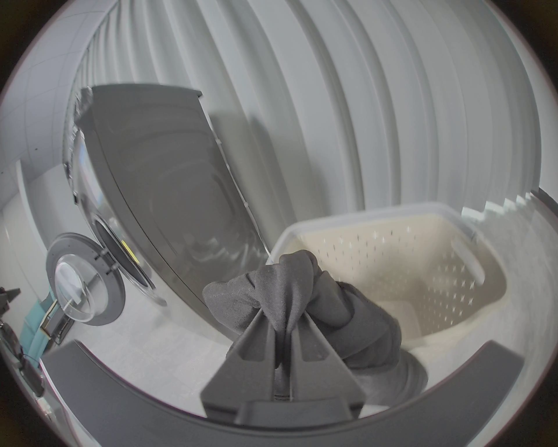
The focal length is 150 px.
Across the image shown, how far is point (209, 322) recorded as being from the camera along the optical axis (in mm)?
327

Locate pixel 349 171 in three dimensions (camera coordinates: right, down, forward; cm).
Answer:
(28.0, -20.7, 55.9)

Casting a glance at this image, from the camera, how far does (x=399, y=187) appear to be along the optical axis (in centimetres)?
54.3

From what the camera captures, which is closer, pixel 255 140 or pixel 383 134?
pixel 383 134

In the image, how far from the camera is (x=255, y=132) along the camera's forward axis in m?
0.594

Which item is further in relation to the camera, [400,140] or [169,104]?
[400,140]

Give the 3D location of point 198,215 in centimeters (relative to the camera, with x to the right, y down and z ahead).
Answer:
(-21.3, -2.0, 36.7)

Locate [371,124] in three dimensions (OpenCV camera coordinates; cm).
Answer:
(34.3, -36.7, 44.9)

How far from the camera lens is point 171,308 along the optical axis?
39.2cm

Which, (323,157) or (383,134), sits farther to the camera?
(323,157)

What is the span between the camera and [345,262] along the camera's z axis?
0.377 metres

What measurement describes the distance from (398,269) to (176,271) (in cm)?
55.0

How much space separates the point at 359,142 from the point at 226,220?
22.92 inches

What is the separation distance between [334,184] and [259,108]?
1.433ft

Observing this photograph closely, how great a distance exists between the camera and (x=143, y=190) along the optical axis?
234 millimetres

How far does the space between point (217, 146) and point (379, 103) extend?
59.4cm

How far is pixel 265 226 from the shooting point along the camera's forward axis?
77.9cm

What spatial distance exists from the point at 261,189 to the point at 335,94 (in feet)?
1.674

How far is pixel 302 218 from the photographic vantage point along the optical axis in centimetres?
71.2

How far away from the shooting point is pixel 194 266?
0.326 m

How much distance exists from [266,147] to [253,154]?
83 mm
